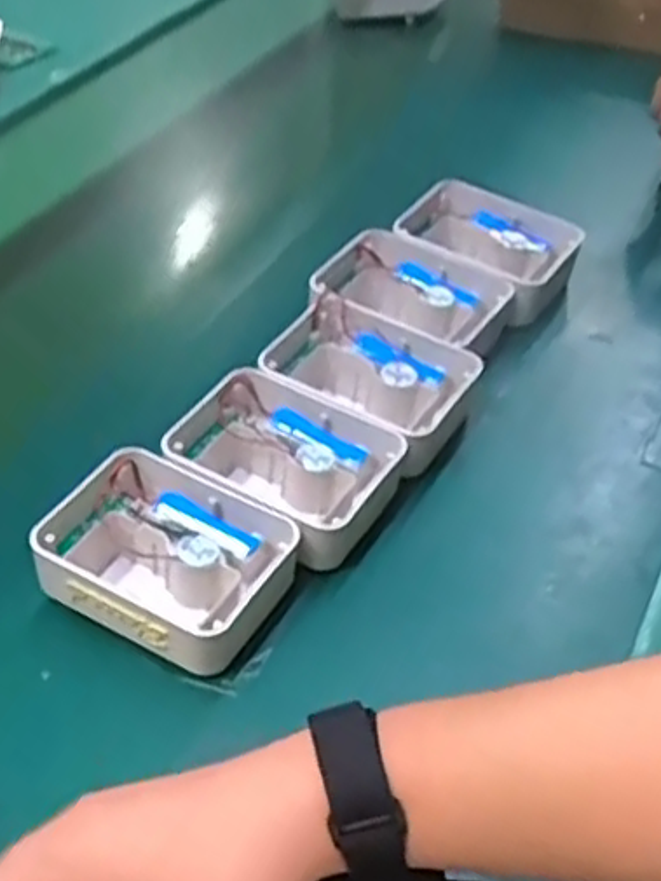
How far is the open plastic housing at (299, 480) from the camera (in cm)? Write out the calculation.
Endpoints: (212, 387), (378, 519)
Real size ≈ 13.3 cm
Size in pixels = √((378 - 212)² + (519 - 387)²) = 212 px
Focal length ≈ 1020 px
Depth = focal length · real size / size in pixels = 1020 · 13.3 / 212 = 64.0 cm
